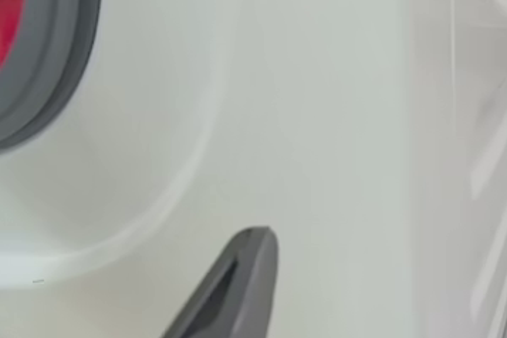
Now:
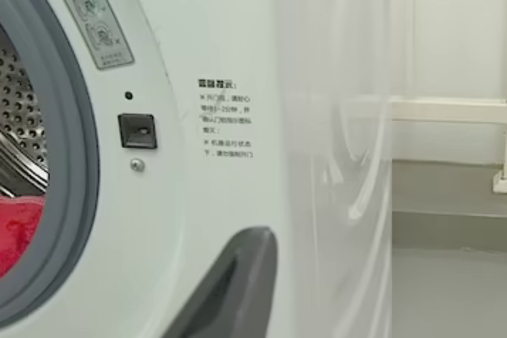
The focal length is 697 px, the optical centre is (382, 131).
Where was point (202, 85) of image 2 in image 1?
out of view
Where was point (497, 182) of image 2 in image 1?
out of view
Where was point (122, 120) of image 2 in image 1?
out of view
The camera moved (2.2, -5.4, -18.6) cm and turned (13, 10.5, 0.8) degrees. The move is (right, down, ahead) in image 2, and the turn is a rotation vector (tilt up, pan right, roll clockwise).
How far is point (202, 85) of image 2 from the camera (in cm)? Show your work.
In image 1: out of view, so can't triangulate
Estimated depth ~ 38.4 cm
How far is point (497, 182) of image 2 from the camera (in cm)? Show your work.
In image 1: out of view, so can't triangulate
Estimated depth ~ 122.4 cm
